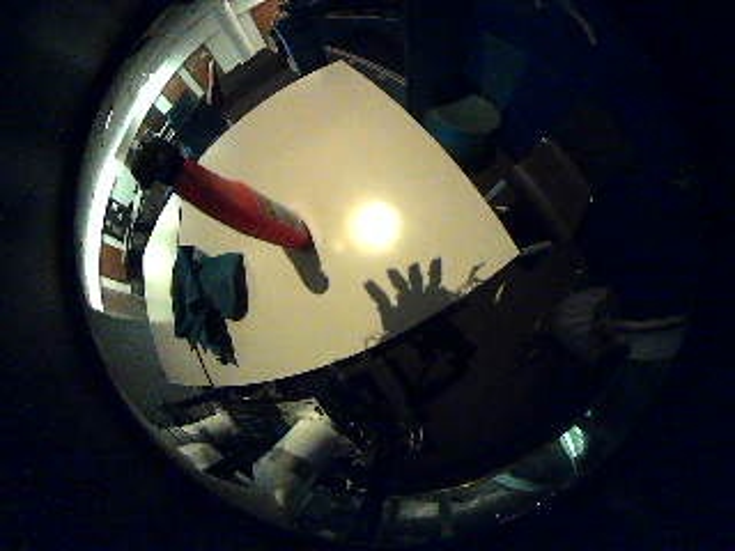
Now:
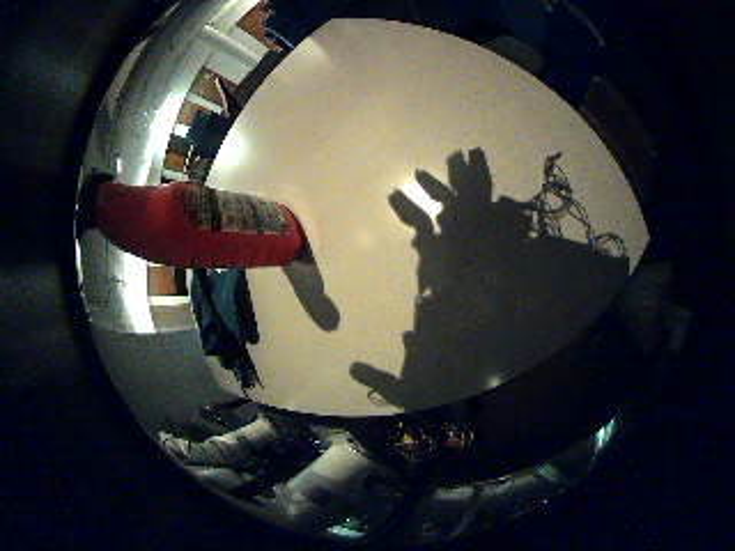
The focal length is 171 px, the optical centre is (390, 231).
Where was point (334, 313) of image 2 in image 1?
[325, 283]
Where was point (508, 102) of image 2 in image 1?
[433, 180]
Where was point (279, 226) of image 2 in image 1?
[299, 227]
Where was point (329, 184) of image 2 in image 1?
[330, 209]
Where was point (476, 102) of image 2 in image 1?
[416, 179]
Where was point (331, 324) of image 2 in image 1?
[322, 291]
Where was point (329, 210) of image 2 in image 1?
[329, 223]
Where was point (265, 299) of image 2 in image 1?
[264, 279]
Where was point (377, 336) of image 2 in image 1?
[352, 294]
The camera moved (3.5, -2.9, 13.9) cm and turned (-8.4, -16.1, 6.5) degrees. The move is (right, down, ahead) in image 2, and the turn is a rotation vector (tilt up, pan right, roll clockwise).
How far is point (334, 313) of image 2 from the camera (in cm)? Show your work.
Match in image 1: (325, 283)
Lens distortion: too large to triangulate
Depth ~ 15.3 cm
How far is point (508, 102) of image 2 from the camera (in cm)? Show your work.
Match in image 1: (433, 180)
Lens distortion: too large to triangulate
Depth ~ 10.9 cm
